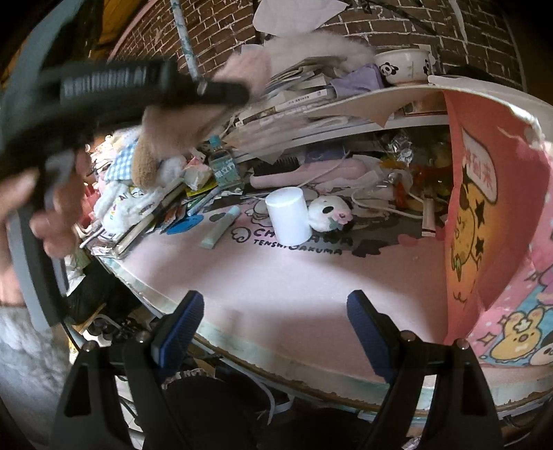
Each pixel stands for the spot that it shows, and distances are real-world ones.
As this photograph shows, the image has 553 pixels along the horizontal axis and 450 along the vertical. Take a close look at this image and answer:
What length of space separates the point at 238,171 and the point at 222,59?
610mm

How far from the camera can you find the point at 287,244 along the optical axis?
0.227 m

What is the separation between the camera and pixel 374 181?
27.4 centimetres

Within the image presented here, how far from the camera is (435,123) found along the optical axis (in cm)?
21.5

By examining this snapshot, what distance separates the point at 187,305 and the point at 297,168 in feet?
0.941

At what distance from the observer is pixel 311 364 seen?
0.382 ft

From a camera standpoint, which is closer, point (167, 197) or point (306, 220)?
point (306, 220)

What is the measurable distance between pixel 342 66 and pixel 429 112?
25.7cm

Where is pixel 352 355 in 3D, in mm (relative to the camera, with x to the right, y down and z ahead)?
(50, 85, 113)

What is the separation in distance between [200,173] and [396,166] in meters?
0.359

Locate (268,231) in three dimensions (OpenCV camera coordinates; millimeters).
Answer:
(-10, 9, 262)

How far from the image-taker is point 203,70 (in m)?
0.688

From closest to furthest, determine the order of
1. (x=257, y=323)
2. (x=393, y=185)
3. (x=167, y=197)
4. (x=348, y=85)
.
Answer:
(x=257, y=323) → (x=393, y=185) → (x=348, y=85) → (x=167, y=197)

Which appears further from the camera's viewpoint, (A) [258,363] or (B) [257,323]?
(B) [257,323]

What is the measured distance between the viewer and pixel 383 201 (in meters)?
0.246

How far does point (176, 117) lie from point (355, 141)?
350 millimetres

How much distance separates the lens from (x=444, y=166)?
0.820ft

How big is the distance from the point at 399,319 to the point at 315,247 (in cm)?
11.3

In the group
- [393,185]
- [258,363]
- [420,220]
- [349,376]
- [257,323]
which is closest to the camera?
[349,376]

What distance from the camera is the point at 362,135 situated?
35.9 centimetres

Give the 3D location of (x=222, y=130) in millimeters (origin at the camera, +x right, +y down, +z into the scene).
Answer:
(-159, -282, 577)

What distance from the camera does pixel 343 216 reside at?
201mm
